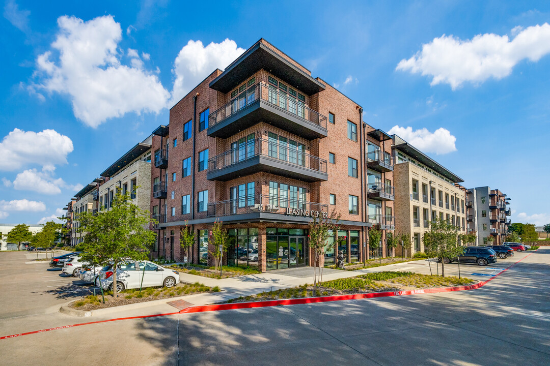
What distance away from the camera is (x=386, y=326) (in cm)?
859

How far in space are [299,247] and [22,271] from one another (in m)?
23.4

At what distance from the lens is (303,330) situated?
8094mm

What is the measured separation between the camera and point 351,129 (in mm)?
29078

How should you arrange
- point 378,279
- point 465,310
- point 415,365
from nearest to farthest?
point 415,365, point 465,310, point 378,279

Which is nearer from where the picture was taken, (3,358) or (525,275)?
(3,358)

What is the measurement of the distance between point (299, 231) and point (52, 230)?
34.3m

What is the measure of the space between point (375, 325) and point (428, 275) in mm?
13480

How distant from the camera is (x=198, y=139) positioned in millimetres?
27062

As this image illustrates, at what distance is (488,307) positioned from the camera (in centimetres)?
1138

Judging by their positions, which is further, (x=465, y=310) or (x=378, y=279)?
(x=378, y=279)

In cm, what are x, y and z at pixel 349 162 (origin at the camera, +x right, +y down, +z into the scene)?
(711, -196, 2823)

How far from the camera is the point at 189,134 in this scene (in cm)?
2912

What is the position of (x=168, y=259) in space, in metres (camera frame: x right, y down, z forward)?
(-11.00, 7.91, 30.58)

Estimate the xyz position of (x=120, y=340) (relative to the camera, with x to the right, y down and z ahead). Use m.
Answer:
(-3.80, 3.89, 7.32)

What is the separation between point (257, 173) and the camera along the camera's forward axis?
20.6 m

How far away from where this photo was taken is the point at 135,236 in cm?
1183

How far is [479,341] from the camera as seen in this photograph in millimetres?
7449

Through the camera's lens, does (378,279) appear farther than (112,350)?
Yes

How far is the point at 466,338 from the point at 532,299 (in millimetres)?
8642

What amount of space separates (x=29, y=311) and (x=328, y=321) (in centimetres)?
1040

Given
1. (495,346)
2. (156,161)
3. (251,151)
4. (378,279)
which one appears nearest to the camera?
(495,346)

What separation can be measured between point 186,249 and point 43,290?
10217 millimetres
